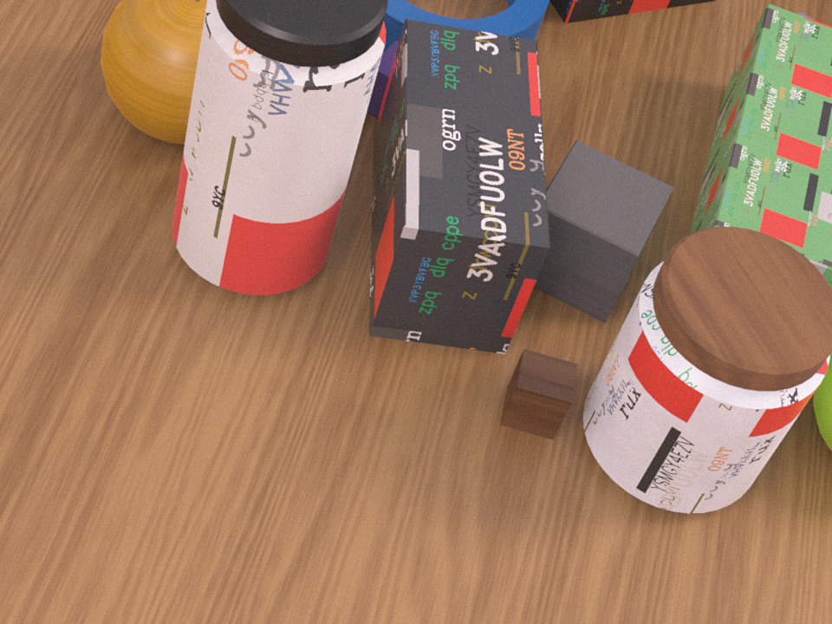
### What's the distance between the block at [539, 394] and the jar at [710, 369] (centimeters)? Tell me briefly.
Roughly 8.5 centimetres.

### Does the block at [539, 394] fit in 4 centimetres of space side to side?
yes

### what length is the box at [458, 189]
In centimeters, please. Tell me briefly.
I'd guess 14.2 centimetres.

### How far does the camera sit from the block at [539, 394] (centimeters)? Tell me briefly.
I'd estimate 69.0 centimetres.

